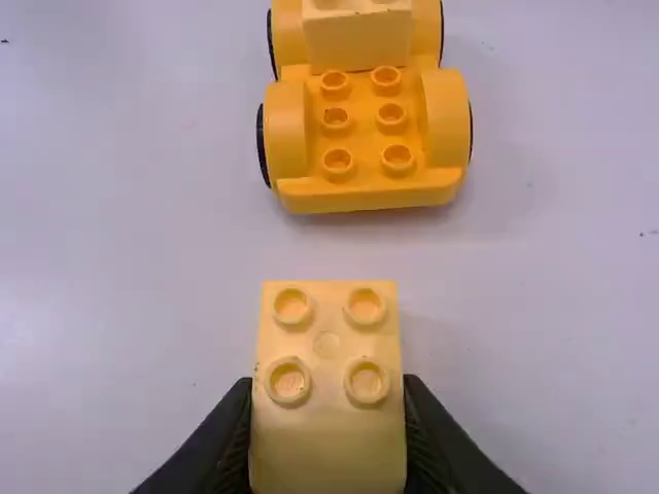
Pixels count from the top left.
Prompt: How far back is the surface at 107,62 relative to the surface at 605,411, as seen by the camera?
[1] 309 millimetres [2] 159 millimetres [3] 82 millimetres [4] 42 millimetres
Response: 3

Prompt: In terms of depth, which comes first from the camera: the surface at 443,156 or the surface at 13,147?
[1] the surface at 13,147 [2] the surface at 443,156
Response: 2

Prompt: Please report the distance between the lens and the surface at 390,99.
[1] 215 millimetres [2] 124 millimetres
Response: 2

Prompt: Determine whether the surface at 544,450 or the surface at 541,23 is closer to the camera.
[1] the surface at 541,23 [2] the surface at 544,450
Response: 2

